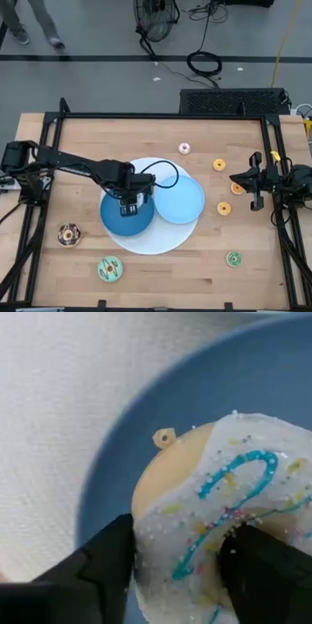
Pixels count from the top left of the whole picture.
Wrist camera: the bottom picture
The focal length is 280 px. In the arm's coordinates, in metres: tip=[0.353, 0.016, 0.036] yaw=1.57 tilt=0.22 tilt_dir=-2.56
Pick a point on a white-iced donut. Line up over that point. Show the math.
White-iced donut: pixel (257, 503)
Where the gripper would land: (171, 519)
Offset right in the image ≈ 0.025 m
Offset up in the image ≈ 0.015 m
Image right, in the arm's axes = (cos(yaw), sin(yaw)) = (cos(1.57), sin(1.57)) = (0.001, 1.000)
Image up, in the arm's axes = (-sin(yaw), cos(yaw)) = (-1.000, 0.001)
Move = offset right × image right + offset up × image up = 0.025 × (0.001, 1.000) + 0.015 × (-1.000, 0.001) = (-0.015, 0.025) m
Goal = tip + move = (0.353, 0.016) + (-0.015, 0.025) = (0.338, 0.041) m
Length of the move = √((-0.015)² + 0.025²) = 0.029 m
Lined up already (within 0.02 m)? 0.029 ≥ 0.02, so no
